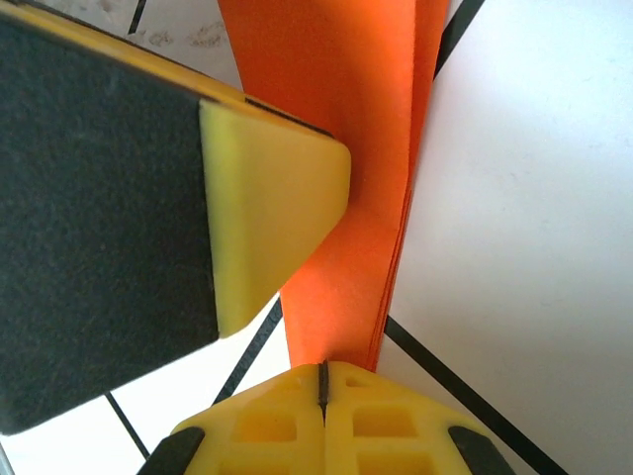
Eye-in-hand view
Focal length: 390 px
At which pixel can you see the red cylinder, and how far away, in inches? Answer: This image doesn't seem to have a red cylinder in it.
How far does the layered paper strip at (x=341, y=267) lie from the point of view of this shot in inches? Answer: Its depth is about 3.6 inches.
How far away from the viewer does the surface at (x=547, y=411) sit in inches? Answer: Estimated at 2.8 inches.
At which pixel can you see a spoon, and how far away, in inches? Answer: I don't see a spoon.
